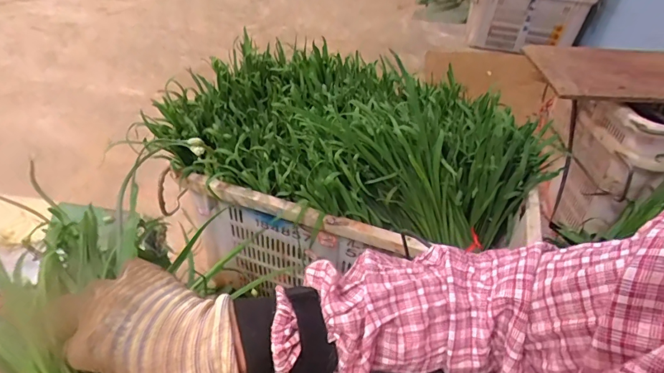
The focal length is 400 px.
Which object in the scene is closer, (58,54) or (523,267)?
(523,267)

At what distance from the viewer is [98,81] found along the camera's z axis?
174.8 centimetres

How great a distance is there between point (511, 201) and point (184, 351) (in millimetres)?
677

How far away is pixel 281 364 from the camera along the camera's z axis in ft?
0.91

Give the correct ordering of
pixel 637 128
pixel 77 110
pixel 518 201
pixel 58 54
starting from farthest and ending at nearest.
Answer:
pixel 58 54 > pixel 77 110 > pixel 637 128 > pixel 518 201

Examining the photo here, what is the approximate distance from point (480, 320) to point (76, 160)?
136.3 centimetres

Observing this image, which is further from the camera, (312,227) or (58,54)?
(58,54)

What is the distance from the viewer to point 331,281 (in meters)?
0.31

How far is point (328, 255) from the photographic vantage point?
73.1cm

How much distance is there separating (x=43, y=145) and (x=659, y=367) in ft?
5.20

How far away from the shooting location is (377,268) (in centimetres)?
32.2

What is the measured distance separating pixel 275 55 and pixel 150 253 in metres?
0.68

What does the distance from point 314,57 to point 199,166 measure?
16.19 inches

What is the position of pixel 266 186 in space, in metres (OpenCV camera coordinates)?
(-0.114, 0.001, 0.698)

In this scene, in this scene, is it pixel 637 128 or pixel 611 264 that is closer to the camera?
pixel 611 264

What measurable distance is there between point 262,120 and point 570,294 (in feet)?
2.23

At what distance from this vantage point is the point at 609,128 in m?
0.94

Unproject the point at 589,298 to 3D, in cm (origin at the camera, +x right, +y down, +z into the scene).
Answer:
(15.9, 6.9, 24.9)

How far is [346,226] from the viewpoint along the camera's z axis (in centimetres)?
65.3

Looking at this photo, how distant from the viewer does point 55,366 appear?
27.4 cm

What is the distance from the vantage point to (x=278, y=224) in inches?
28.68

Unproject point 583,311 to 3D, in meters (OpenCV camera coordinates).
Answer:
(0.155, 0.077, 0.249)

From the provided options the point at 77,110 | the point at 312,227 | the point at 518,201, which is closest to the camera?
the point at 312,227
